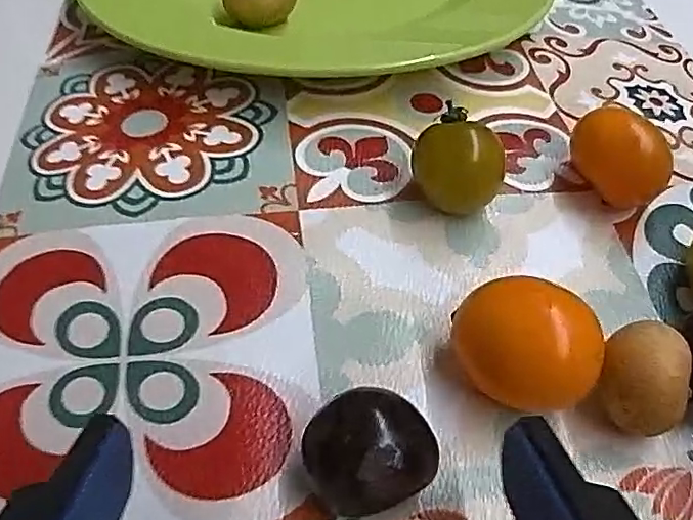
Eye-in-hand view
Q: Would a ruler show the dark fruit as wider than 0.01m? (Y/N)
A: Y
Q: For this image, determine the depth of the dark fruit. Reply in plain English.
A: Close to 0.12m.
